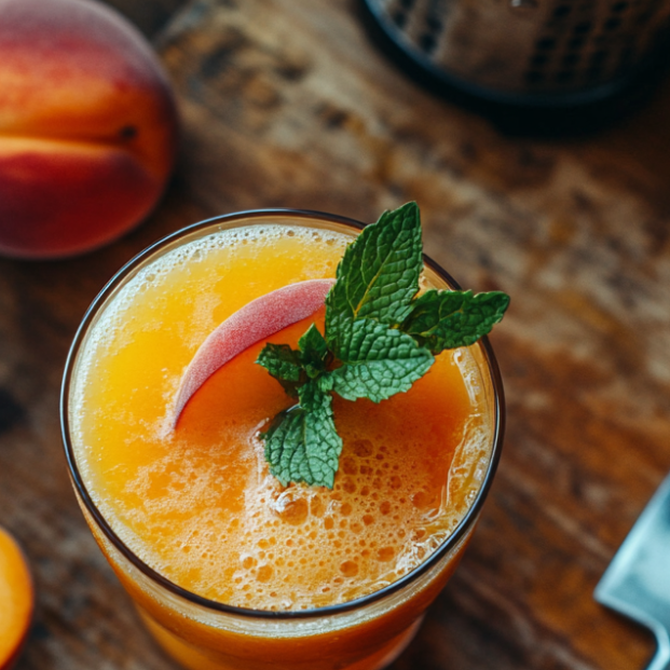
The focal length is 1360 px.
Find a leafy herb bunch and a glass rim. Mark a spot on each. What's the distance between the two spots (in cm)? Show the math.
Leafy herb bunch: at (368, 343), depth ≈ 25.0 cm
Glass rim: at (231, 606), depth ≈ 24.7 cm
Gap across the image ≈ 5.4 cm
Depth gap = 25.0 - 24.7 = 0.3 cm
Straight-line distance = √(gap across the image² + depth gap²) = √(5.4² + 0.3²) = 5.4 cm
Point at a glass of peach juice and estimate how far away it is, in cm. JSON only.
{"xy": [218, 482], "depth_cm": 26.4}
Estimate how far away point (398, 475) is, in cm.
26.5
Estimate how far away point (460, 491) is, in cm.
26.5
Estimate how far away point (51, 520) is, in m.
0.347
